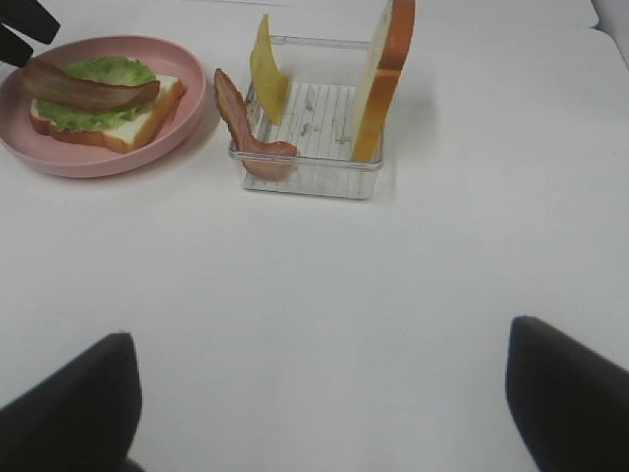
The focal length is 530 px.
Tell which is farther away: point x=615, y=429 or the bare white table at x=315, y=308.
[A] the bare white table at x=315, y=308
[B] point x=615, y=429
A

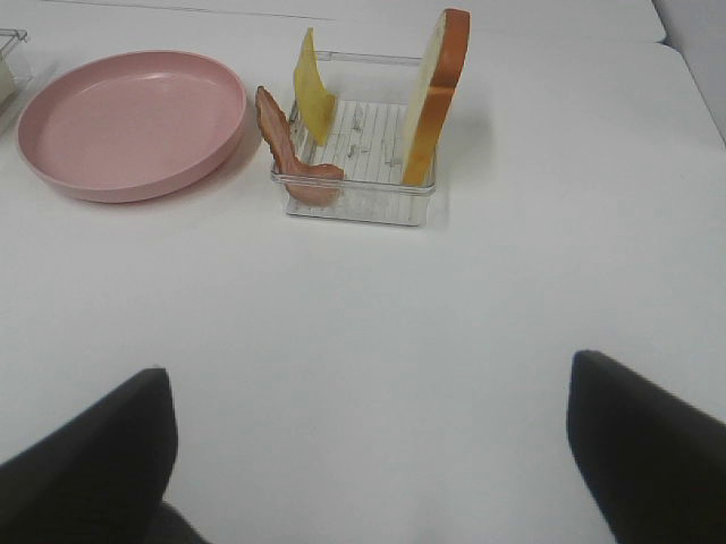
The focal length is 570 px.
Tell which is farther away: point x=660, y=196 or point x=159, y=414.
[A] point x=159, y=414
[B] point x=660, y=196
B

